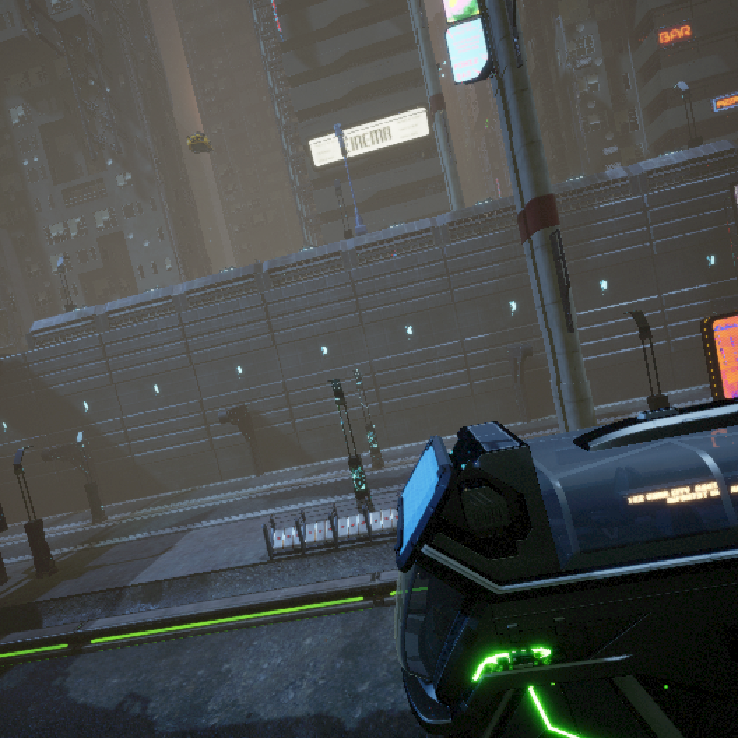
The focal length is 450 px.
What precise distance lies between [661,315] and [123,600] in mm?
31481

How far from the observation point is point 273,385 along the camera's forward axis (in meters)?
29.9

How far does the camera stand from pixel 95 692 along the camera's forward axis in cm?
1155

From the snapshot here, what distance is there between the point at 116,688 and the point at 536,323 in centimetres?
2674

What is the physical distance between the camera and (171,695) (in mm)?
10819

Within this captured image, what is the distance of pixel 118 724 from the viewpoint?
1014 centimetres

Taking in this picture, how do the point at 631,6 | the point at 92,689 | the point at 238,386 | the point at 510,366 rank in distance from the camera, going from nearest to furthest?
the point at 92,689 → the point at 510,366 → the point at 238,386 → the point at 631,6

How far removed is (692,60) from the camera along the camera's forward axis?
119 feet

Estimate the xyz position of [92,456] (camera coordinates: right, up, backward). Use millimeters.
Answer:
(-19798, -6308, -31110)

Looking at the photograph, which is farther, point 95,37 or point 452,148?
point 95,37

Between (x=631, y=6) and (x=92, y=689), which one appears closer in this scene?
(x=92, y=689)

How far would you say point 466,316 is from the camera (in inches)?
1139

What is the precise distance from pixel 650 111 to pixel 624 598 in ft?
152

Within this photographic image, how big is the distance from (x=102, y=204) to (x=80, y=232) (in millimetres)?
3764

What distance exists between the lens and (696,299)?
27.7 metres

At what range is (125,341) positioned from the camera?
30.6 m

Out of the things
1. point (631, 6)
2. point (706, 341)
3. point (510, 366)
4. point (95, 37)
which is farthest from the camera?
point (95, 37)

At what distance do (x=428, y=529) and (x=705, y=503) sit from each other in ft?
16.9

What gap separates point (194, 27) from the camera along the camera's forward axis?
225 feet

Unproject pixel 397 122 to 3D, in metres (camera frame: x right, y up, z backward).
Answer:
(2.33, 20.81, -39.21)

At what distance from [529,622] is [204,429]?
28.6m

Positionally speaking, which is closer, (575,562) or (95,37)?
(575,562)

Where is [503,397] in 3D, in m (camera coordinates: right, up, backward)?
(8.60, -1.92, -28.96)
